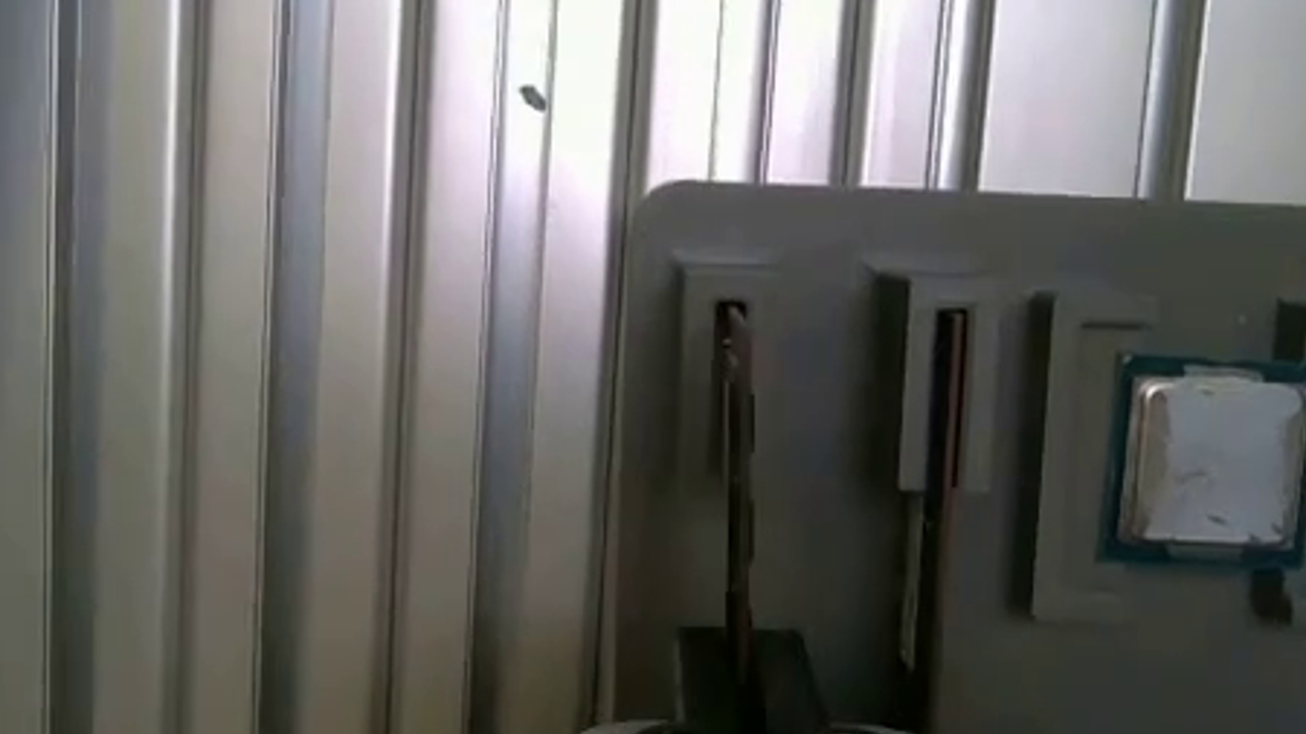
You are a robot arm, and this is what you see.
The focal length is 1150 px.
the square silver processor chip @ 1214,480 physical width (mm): 32
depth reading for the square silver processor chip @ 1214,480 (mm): 197
